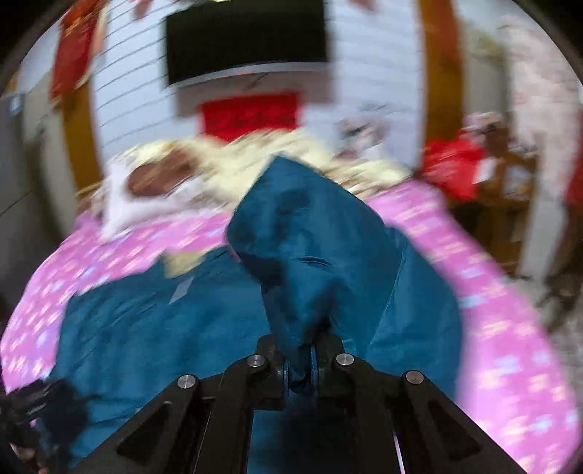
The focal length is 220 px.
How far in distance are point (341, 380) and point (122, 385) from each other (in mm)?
295

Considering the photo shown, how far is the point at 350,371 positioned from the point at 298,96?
108.2cm

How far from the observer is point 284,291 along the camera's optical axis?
0.106 metres

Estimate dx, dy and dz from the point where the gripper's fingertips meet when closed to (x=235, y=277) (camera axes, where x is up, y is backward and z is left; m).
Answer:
(0.005, -0.229, 0.097)

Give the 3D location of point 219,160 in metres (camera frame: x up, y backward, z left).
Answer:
(0.388, -0.798, 0.296)

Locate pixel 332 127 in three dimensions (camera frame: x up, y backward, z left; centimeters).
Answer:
(61.9, -92.7, -18.1)

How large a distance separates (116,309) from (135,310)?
4.2 cm

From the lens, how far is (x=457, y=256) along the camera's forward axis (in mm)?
433

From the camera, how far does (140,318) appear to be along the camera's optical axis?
0.905 feet

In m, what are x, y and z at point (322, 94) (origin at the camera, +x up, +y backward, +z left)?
(0.749, -0.824, -0.132)

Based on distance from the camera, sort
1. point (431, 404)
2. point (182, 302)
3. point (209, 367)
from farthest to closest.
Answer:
point (182, 302), point (209, 367), point (431, 404)

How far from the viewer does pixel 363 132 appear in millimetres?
930

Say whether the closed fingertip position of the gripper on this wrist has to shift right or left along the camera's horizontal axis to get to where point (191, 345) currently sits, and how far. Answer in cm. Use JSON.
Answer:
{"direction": "left", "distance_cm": 13.1}

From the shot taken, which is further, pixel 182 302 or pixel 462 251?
pixel 462 251

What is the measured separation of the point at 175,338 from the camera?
25.4 cm

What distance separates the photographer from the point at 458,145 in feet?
2.486

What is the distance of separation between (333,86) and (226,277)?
0.977 m

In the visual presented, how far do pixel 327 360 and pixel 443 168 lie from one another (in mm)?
1133

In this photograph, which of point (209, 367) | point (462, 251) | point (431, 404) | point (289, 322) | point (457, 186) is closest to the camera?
point (431, 404)

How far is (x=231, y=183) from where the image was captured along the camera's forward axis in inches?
28.72

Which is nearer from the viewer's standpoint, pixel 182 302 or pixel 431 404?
pixel 431 404

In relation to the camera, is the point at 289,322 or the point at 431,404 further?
the point at 289,322

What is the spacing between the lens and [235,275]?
0.363m

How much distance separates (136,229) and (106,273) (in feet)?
0.726

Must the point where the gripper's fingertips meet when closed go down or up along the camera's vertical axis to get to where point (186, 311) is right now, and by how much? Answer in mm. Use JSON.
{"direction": "down", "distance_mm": 41}

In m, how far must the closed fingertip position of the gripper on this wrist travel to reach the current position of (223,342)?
0.164

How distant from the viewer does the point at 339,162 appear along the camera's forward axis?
0.827 metres
